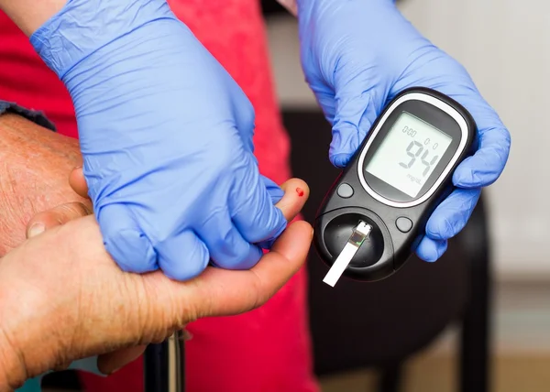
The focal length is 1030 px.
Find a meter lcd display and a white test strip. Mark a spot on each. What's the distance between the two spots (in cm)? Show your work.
Meter lcd display: at (409, 154), depth ~ 48.9 cm
White test strip: at (347, 253), depth ~ 46.8 cm
Difference in the image plane ~ 5.5 cm
Depth difference = 48.9 - 46.8 = 2.1 cm
Distance = sqrt(difference in the image plane**2 + depth difference**2) = sqrt(5.5**2 + 2.1**2) = 5.9 cm
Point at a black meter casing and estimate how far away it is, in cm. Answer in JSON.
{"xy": [389, 199], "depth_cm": 48.0}
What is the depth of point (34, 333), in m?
0.41
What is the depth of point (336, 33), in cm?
53.9
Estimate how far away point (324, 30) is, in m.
0.55
